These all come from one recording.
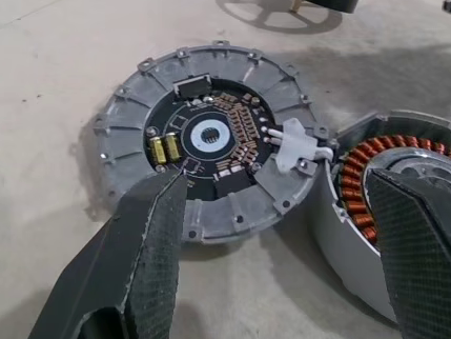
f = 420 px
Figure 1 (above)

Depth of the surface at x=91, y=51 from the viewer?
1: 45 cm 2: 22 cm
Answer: 2: 22 cm
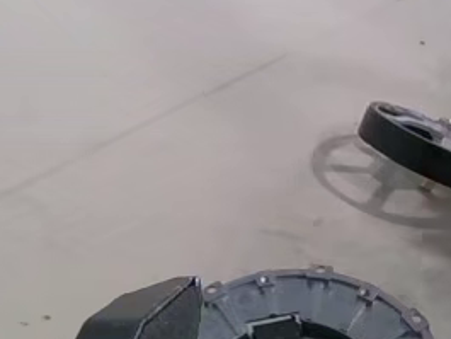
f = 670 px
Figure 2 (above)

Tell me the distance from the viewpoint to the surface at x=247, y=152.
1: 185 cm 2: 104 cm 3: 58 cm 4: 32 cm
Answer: 4: 32 cm
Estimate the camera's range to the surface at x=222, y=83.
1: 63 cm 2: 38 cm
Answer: 2: 38 cm
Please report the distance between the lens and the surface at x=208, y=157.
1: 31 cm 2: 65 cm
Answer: 1: 31 cm
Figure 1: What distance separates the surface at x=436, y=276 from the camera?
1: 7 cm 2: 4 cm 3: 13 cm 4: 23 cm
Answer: 1: 7 cm
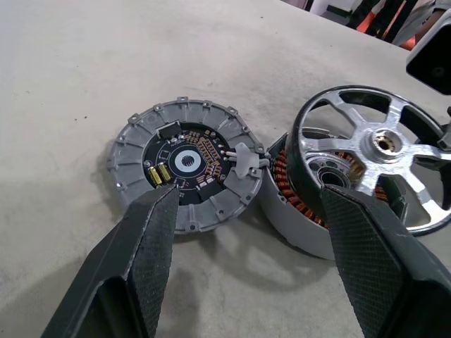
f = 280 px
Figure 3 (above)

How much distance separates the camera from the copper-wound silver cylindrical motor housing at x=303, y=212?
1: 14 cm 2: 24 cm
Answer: 1: 14 cm
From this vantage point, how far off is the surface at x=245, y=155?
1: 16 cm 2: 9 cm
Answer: 1: 16 cm
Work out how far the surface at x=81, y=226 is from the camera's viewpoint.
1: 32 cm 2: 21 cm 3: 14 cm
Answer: 3: 14 cm
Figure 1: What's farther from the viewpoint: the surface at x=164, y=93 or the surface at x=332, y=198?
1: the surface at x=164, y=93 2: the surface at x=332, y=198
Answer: 1: the surface at x=164, y=93
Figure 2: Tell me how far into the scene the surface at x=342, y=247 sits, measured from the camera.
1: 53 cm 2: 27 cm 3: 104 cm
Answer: 2: 27 cm
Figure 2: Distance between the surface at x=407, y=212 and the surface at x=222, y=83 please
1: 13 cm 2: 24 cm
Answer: 1: 13 cm
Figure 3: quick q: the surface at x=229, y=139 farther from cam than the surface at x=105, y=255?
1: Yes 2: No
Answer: 1: Yes
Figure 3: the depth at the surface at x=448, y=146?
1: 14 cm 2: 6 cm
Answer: 1: 14 cm
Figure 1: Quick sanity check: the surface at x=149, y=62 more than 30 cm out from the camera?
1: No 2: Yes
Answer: 1: No
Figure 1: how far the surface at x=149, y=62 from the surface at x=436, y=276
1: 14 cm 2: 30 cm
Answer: 1: 14 cm
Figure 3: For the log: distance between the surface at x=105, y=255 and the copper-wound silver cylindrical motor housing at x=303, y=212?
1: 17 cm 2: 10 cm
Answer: 2: 10 cm
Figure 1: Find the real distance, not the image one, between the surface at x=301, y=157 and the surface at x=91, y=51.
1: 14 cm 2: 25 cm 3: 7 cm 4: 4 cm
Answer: 1: 14 cm
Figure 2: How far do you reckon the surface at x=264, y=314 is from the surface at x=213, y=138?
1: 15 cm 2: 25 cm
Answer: 1: 15 cm
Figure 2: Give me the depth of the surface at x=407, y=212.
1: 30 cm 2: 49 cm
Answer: 1: 30 cm
